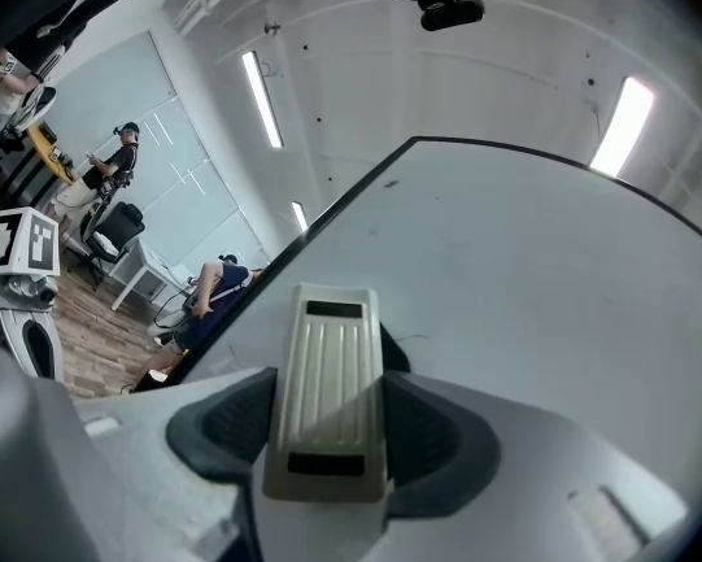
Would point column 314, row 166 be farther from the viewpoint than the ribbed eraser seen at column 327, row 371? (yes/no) yes
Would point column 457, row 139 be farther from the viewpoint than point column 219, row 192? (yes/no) no
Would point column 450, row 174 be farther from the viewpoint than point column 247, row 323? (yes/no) yes
